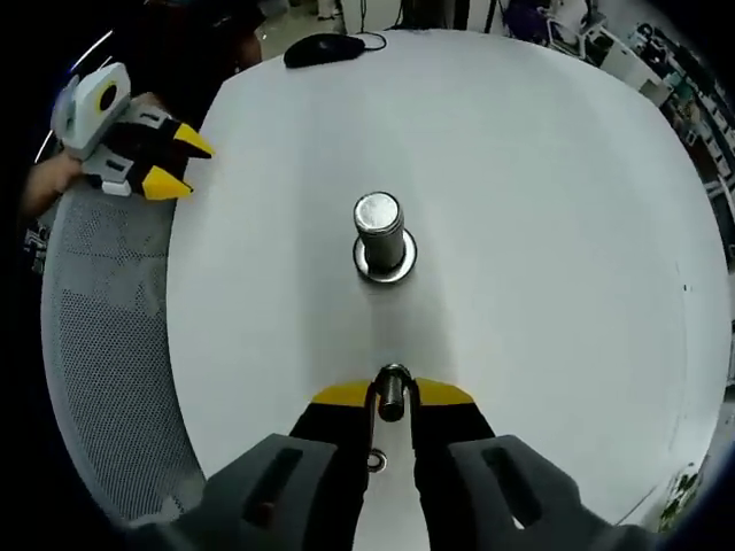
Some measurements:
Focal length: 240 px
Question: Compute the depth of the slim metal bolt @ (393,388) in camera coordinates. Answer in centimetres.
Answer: 11.4 cm

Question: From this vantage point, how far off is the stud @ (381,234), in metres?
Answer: 0.088 m

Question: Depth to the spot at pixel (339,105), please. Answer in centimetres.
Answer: 19.2 cm

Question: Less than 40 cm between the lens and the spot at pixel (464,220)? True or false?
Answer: true

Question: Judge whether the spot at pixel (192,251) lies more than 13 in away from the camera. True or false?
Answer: false

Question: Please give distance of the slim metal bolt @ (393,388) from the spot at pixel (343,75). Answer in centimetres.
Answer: 30.7 cm

